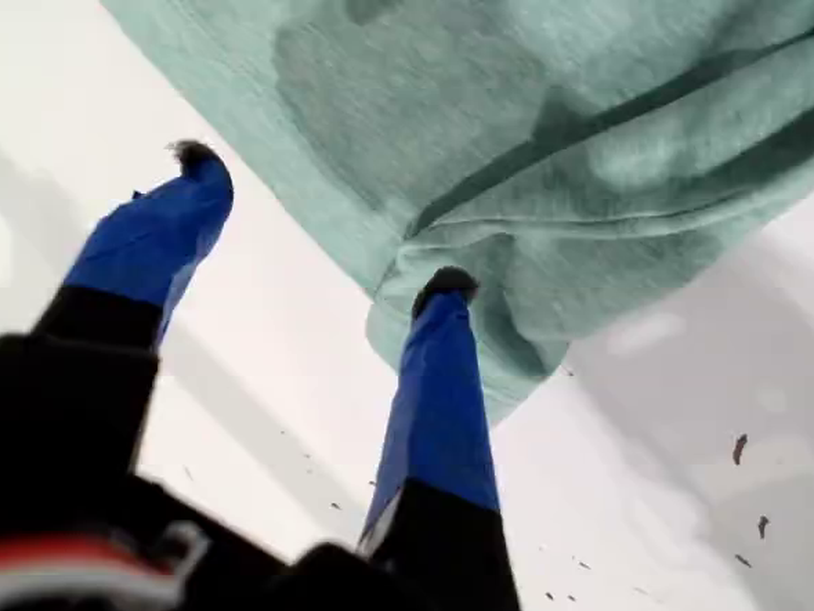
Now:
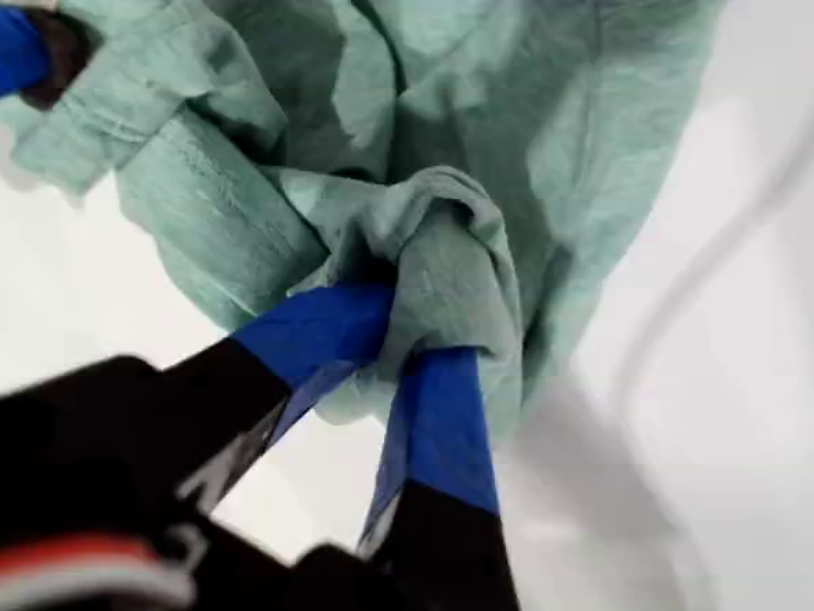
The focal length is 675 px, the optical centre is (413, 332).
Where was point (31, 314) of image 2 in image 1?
out of view
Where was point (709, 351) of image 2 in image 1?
out of view
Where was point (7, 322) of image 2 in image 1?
out of view
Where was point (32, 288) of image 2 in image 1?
out of view
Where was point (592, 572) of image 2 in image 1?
out of view
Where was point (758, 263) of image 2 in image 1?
out of view
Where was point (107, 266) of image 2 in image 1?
out of view
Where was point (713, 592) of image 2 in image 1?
out of view
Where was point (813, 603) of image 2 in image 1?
out of view
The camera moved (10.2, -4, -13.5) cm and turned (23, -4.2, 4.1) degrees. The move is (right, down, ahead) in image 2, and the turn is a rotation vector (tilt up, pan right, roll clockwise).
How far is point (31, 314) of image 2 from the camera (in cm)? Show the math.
Match in image 1: out of view, so can't triangulate
Depth by eye: about 32.1 cm
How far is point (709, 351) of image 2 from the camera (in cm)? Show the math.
Match in image 1: out of view, so can't triangulate
Depth by eye: about 18.7 cm
